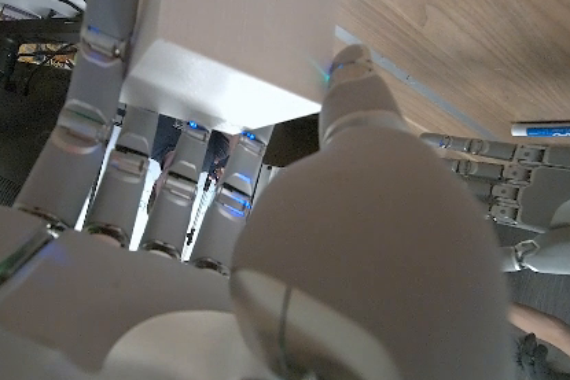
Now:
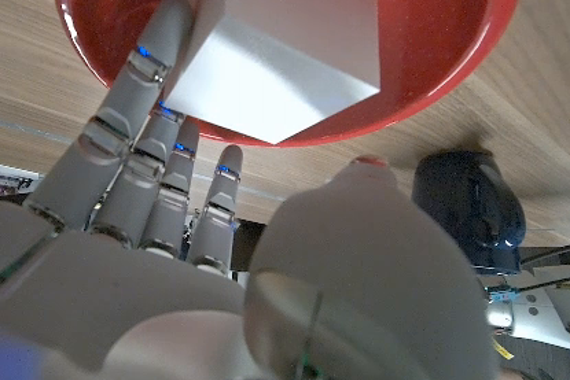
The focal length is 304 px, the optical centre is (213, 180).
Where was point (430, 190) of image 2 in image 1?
out of view
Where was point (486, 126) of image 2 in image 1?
out of view
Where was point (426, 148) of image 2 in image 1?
out of view
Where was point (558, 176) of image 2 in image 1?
out of view
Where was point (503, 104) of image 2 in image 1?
out of view
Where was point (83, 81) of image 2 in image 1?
out of view
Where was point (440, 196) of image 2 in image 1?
out of view
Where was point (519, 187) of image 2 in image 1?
out of view
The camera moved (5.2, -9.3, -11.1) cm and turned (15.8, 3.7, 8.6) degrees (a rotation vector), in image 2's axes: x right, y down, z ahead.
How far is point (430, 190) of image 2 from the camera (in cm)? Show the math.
Match in image 1: out of view, so can't triangulate
Depth by eye ≈ 29.7 cm
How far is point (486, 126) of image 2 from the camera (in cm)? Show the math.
Match in image 1: out of view, so can't triangulate
Depth by eye ≈ 25.2 cm
